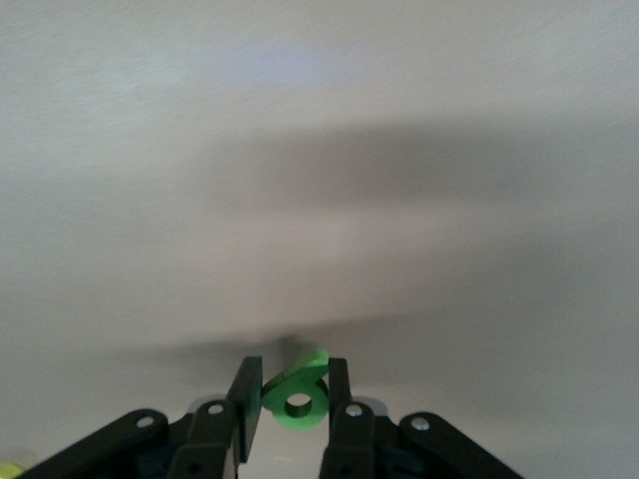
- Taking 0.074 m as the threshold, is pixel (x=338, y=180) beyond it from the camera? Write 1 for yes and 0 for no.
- 1
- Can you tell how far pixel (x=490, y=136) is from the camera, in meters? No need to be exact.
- Pixel (x=490, y=136) sits about 0.15 m away.
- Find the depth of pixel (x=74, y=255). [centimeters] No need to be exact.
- The depth is 16 cm.
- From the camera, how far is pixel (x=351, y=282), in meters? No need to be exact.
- 0.17 m from the camera.
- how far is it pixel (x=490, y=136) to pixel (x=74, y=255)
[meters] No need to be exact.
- Roughly 0.18 m.
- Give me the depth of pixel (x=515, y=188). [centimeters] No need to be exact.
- 16 cm.
